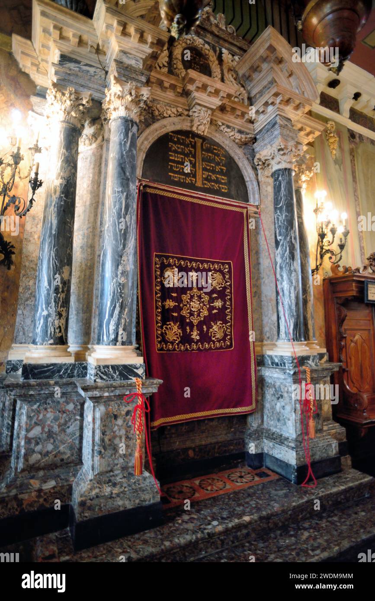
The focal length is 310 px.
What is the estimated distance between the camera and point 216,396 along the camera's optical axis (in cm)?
324

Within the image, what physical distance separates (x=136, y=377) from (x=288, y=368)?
5.34 feet

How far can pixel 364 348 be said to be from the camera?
4301 mm

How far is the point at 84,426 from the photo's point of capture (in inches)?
96.3

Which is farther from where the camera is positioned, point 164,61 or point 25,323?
point 164,61

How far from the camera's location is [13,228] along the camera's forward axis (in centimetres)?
284

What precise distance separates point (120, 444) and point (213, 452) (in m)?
1.33

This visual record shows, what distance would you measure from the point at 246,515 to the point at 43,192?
3.30 meters

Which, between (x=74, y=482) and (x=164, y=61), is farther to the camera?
(x=164, y=61)

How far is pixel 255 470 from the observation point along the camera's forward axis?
330 centimetres

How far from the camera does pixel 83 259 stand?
9.71ft

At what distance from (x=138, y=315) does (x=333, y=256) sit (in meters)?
3.14

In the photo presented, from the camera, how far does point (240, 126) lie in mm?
3910

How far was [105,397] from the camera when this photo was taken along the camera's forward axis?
2.31m

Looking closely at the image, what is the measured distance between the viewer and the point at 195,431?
3.25 meters

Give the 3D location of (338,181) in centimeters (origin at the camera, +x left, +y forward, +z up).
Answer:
(-238, 493, 186)

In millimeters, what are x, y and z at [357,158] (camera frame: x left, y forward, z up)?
(-2857, 5289, 2394)

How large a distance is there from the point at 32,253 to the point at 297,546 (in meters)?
3.18

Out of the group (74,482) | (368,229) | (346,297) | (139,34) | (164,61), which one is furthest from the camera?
(368,229)

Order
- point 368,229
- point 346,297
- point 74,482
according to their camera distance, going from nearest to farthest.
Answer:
point 74,482, point 346,297, point 368,229

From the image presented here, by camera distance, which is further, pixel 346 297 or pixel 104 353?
pixel 346 297

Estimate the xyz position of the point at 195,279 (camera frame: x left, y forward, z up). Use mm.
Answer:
(-86, 3291, 224)

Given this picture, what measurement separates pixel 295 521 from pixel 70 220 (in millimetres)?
3144
